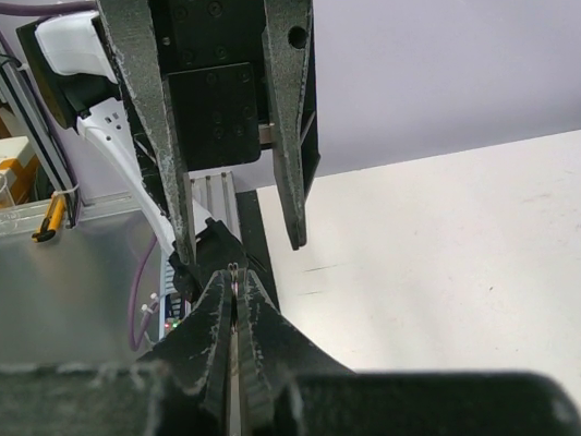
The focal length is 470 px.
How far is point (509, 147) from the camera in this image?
2.807 ft

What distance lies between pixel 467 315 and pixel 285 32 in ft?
1.672

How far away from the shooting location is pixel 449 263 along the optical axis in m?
0.671

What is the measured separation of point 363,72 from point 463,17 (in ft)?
0.547

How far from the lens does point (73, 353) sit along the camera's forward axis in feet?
1.987

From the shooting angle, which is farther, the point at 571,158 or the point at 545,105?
the point at 545,105

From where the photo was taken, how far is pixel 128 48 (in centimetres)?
18.2

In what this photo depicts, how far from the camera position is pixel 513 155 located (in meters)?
0.840

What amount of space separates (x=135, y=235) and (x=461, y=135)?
0.618m

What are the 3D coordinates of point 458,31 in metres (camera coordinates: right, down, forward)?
(0.261, -0.294, 0.771)

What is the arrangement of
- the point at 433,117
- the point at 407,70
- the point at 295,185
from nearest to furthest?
the point at 295,185
the point at 407,70
the point at 433,117

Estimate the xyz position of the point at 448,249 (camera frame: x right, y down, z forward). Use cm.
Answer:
(22.1, 4.4, 69.1)

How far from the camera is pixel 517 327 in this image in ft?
1.927

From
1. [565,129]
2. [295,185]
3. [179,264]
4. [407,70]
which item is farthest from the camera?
[565,129]

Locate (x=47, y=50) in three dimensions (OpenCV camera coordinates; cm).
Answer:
(-25.4, -17.5, 46.6)

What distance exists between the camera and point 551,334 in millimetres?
578

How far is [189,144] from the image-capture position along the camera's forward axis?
0.228 meters

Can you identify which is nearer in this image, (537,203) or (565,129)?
(537,203)

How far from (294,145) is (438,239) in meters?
0.568

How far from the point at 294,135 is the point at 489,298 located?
0.521m

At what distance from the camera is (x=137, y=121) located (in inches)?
8.51

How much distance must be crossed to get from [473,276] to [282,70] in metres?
0.540
